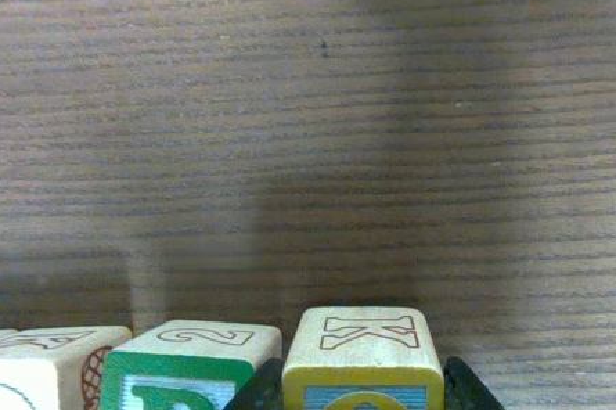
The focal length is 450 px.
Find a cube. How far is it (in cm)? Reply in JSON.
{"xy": [361, 367], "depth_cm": 7.8}
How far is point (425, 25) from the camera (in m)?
0.115
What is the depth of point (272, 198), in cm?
11.6
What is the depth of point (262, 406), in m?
0.076
